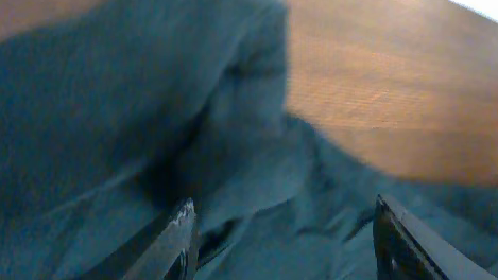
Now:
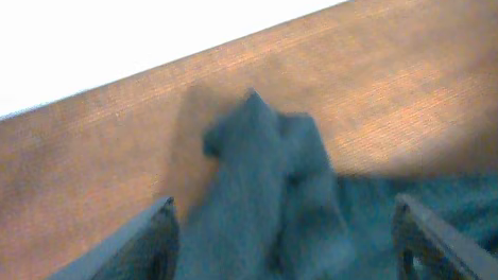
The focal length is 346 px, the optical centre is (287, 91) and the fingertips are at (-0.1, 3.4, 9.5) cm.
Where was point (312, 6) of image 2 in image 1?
out of view
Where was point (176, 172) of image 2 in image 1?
out of view
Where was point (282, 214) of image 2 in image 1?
[206, 106]
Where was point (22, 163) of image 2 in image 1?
out of view
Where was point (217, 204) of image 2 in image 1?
[108, 41]
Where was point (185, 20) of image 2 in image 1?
out of view
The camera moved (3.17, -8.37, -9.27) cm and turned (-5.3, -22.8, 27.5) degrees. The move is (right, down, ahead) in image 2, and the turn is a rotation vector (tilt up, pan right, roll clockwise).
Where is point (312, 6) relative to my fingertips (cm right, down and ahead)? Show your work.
Match in image 1: out of view, so can't triangulate
Depth by eye ≈ 31.7 cm
Right of the camera = (x - centre x) × depth / focal length = (312 - 287) × 31.7 / 346 = 2.3 cm
Down from the camera = (y - centre y) × depth / focal length = (6 - 91) × 31.7 / 346 = -7.8 cm
From the fingertips = (right, down, depth) - fingertips = (2.3, -7.8, 31.7) - (-0.1, 3.4, 9.5) = (2.4, -11.2, 22.2) cm
If I closed now, would that point be between the fingertips? no
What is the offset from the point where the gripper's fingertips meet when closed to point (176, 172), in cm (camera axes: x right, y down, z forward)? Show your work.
Match in image 1: out of view, so can't triangulate
Depth by eye ≈ 26.0 cm
Right of the camera = (x - centre x) × depth / focal length = (176 - 287) × 26.0 / 346 = -8.3 cm
Down from the camera = (y - centre y) × depth / focal length = (172 - 91) × 26.0 / 346 = 6.1 cm
From the fingertips = (right, down, depth) - fingertips = (-8.3, 6.1, 26.0) - (-0.1, 3.4, 9.5) = (-8.2, 2.7, 16.5) cm
If I closed now, would that point be between the fingertips? no
